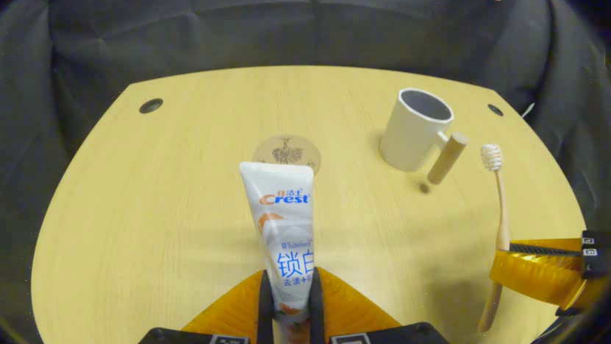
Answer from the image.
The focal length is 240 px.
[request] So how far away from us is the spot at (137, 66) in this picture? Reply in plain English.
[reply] Measured from the camera, the spot at (137, 66) is 59.8 centimetres away.
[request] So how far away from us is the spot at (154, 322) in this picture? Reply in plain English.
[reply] Measured from the camera, the spot at (154, 322) is 17.5 centimetres away.
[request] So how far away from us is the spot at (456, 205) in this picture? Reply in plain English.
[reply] Measured from the camera, the spot at (456, 205) is 31.9 centimetres away.
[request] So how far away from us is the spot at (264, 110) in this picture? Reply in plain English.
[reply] Measured from the camera, the spot at (264, 110) is 45.0 centimetres away.
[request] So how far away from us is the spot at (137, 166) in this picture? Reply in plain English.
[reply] Measured from the camera, the spot at (137, 166) is 33.6 centimetres away.
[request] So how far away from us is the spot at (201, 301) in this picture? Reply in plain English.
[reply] Measured from the camera, the spot at (201, 301) is 20.5 centimetres away.
